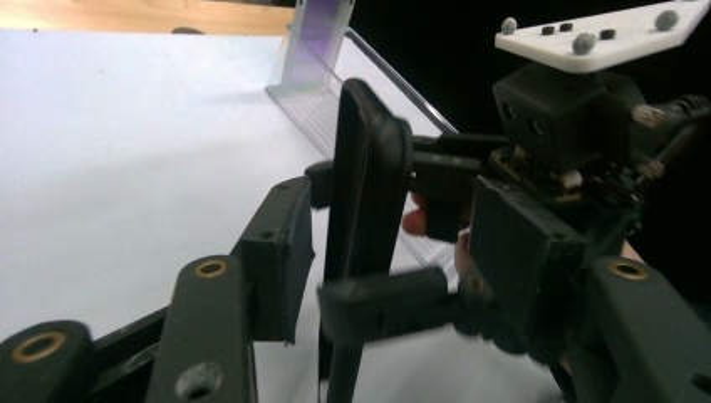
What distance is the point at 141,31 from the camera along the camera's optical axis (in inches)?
14.84

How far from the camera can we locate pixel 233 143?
313mm

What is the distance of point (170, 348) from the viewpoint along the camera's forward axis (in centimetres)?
5.4

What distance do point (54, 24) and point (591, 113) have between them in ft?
1.396

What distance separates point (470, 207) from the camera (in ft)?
0.601

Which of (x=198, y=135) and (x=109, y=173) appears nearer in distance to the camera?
(x=109, y=173)

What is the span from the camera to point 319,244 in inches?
11.44

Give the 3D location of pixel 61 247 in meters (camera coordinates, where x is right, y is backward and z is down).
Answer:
(-0.164, -0.201, 0.025)

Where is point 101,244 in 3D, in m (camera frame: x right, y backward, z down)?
(-0.149, -0.212, 0.025)

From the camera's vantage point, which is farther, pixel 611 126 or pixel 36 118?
pixel 36 118

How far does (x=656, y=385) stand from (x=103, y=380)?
0.083 m

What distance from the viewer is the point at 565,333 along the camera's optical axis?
0.073 metres

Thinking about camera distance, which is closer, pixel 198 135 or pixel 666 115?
pixel 666 115

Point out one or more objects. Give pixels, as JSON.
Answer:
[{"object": "case", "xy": [369, 168]}]

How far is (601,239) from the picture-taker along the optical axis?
131 mm

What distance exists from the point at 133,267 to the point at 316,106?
25.6 cm

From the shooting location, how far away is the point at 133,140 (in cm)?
26.6

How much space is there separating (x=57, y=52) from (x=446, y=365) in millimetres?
387
